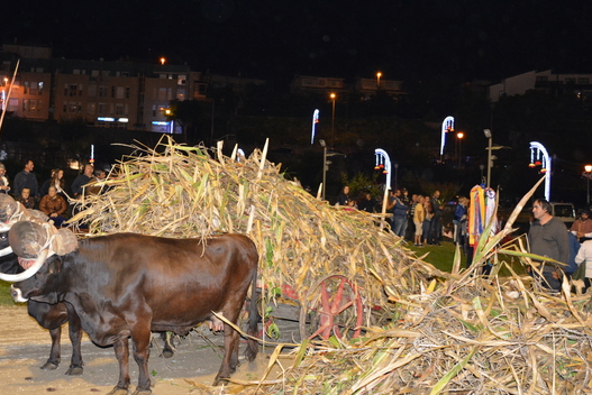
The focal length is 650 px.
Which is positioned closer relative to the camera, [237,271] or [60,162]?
[237,271]

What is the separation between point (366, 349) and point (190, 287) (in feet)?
6.11

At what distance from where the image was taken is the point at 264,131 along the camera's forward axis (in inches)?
2933

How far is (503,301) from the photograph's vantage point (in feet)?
18.2

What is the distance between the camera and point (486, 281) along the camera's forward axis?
581 cm

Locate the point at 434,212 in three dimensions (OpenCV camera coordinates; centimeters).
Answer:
(497, 53, 2363)

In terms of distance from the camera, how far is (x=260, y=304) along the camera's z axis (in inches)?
283

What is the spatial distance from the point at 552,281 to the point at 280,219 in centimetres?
510

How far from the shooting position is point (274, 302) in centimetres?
709

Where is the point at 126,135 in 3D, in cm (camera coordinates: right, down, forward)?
(-1824, -670, 6909)

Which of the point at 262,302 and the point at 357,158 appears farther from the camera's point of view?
the point at 357,158

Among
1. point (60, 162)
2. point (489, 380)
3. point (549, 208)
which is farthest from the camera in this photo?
point (60, 162)

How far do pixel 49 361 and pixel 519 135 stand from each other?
68.4 metres

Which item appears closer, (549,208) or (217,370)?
(217,370)

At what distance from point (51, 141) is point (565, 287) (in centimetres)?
6849

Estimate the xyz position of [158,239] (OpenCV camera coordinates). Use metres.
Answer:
(-1.37, 0.42, 6.50)

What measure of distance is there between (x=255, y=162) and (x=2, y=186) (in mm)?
7856

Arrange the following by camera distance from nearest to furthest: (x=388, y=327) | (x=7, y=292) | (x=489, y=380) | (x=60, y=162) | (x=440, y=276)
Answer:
(x=489, y=380)
(x=388, y=327)
(x=440, y=276)
(x=7, y=292)
(x=60, y=162)

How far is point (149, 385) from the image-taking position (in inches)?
237

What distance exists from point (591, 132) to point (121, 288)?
71.8 meters

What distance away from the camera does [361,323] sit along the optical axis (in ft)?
23.4

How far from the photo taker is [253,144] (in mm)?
71982

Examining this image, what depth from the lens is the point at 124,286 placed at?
6.02 meters
